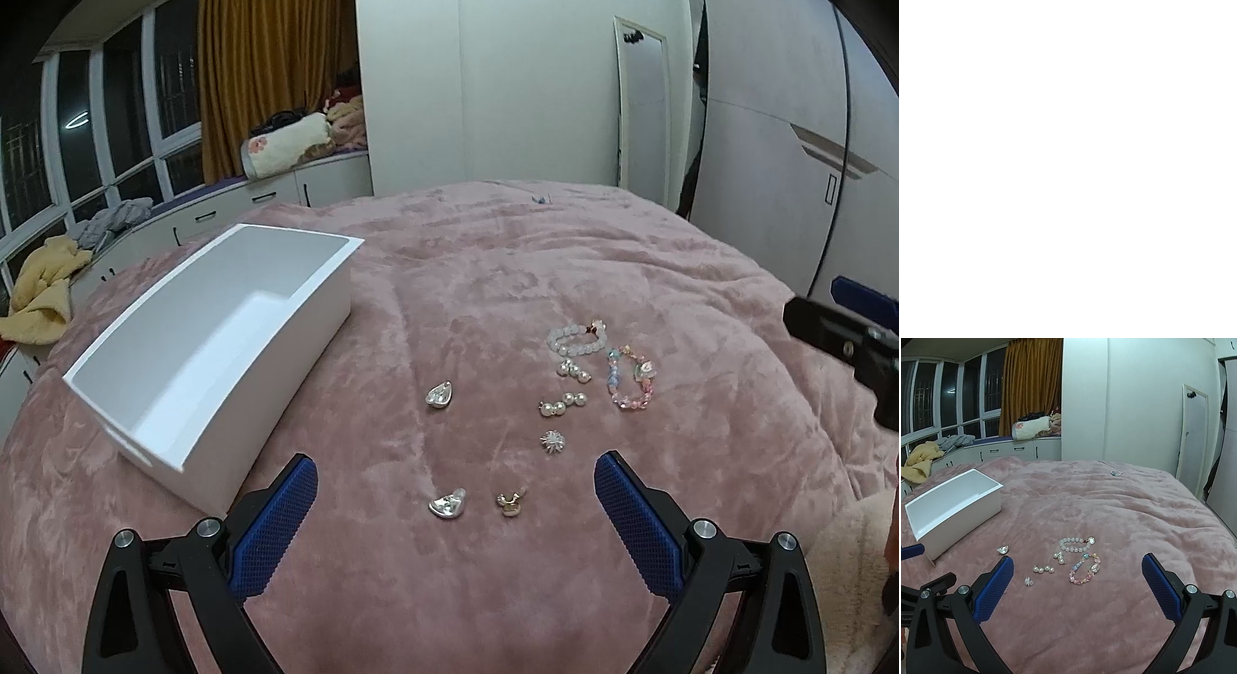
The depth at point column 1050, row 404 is 1.77 m.
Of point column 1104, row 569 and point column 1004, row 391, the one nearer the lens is point column 1104, row 569.
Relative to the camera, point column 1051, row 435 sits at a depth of 1.66 m.
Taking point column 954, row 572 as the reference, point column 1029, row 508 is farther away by 0.24 m.
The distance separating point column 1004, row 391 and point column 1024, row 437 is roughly 1.02 m.
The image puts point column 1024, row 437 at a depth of 1.62 m.
